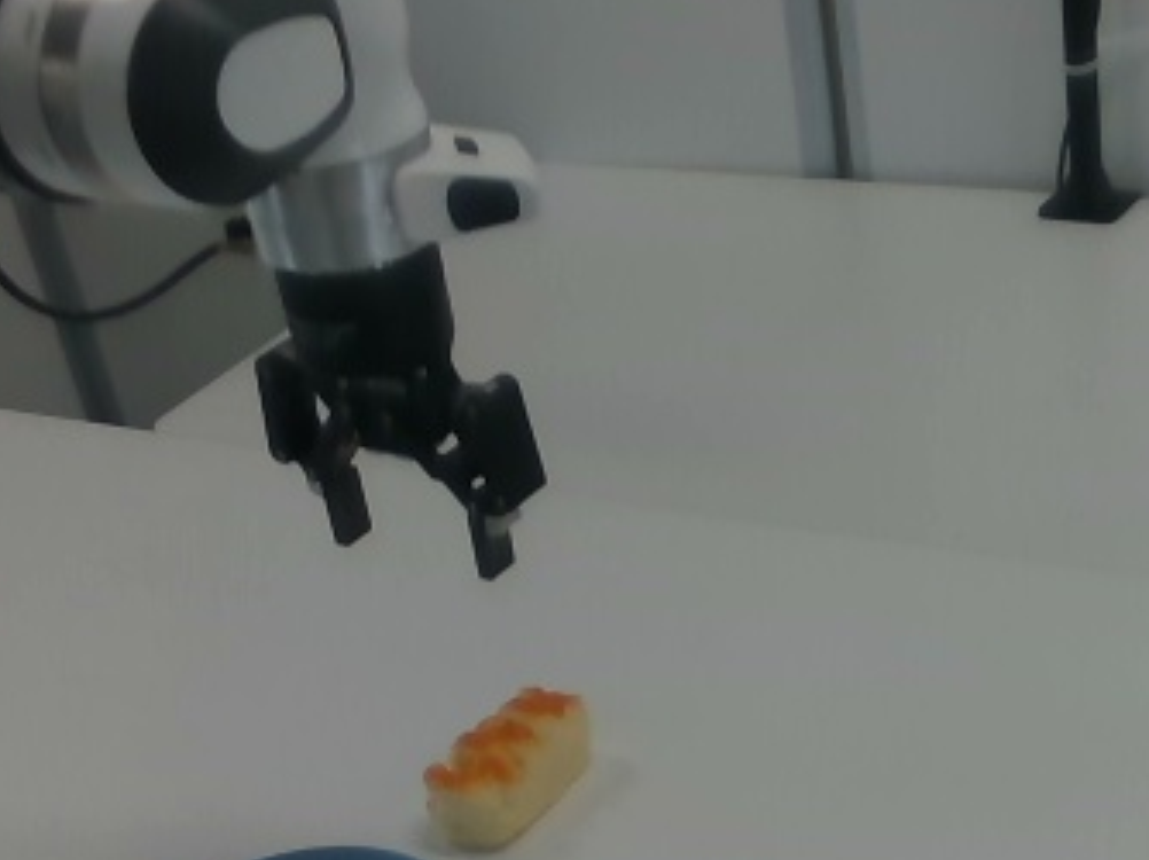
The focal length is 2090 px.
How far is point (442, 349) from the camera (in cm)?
96.6
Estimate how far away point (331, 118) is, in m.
0.856
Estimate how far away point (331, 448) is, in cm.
101.2
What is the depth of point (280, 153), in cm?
82.5
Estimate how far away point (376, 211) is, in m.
0.908
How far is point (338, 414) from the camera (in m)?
0.992
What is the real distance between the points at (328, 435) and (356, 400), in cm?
2.9
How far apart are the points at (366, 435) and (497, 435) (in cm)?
8.0
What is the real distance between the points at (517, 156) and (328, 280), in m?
0.103
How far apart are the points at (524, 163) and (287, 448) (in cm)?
20.3
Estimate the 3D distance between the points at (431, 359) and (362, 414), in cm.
5.6
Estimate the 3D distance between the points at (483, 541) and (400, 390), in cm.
8.2
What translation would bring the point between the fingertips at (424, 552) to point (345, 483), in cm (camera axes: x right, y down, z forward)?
-4.0, -3.5, 0.4
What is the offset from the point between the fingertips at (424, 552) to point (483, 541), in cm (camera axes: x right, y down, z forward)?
3.5, -0.3, -4.2
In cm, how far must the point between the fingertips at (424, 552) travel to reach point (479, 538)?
5.5
